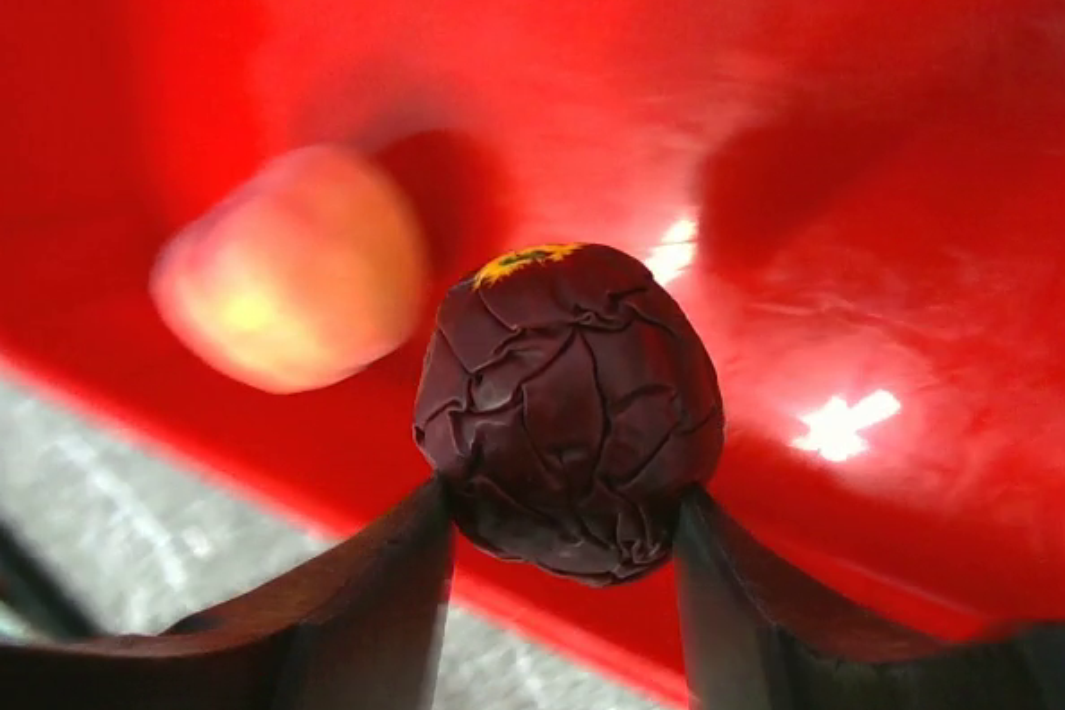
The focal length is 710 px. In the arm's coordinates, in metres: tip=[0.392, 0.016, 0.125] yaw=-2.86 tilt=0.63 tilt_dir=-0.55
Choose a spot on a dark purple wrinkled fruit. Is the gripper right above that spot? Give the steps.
Dark purple wrinkled fruit: at (569, 413)
Spot straight below the gripper: (562, 498)
Gap right in the image: about 0.008 m
Gap up in the image: about 0.026 m
Image right, in the arm's axes = (cos(yaw), sin(yaw)) = (cos(-2.86), sin(-2.86)) = (-0.961, -0.278)
Image up, in the arm's axes = (-sin(yaw), cos(yaw)) = (0.278, -0.961)
Move = gap right * image right + gap up * image up = 0.008 * (-0.961, -0.278) + 0.026 * (0.278, -0.961) = (0.000, -0.027) m
Target = tip + move = (0.392, 0.016) + (0.000, -0.027) = (0.392, -0.011) m
Distance to move = sqrt(0.000^2 + (-0.027)^2) = 0.027 m
Lined up (within 0.02 m)? 0.027 >= 0.02, so no
